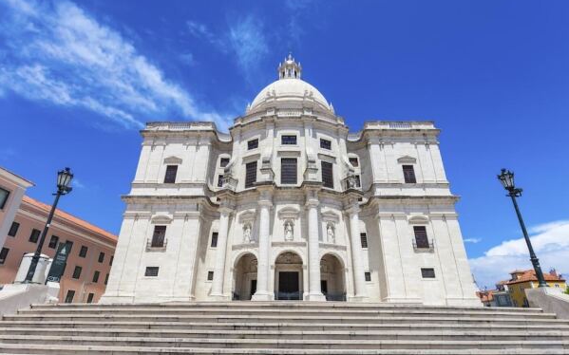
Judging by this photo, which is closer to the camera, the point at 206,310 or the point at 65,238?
the point at 206,310

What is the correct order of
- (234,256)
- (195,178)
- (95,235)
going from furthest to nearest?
1. (95,235)
2. (195,178)
3. (234,256)

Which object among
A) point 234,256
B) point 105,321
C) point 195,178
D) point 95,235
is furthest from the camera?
point 95,235

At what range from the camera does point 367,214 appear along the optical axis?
85.7 feet

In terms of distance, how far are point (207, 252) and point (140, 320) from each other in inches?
546

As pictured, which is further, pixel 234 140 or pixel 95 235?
pixel 95 235

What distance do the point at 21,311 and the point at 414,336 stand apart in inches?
599

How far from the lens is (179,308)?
12.4 m

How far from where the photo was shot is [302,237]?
2247cm

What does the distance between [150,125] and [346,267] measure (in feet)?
75.6

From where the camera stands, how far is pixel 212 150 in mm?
29575

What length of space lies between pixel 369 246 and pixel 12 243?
105ft

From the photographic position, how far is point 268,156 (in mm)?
25349

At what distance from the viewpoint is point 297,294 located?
73.0ft

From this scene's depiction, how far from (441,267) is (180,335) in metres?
20.6

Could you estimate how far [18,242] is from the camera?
27.3 metres

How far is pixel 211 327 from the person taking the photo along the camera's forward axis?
33.1 ft

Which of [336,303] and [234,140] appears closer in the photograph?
[336,303]

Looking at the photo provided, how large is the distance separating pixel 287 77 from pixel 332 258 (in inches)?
1050

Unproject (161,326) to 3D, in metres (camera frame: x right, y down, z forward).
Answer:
(-4.29, 5.21, 10.23)

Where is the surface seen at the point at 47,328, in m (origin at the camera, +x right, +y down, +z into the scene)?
(-8.44, 5.41, 10.48)

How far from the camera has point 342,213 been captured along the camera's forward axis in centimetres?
2415

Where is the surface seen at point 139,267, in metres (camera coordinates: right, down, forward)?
(-11.45, 7.09, 23.15)
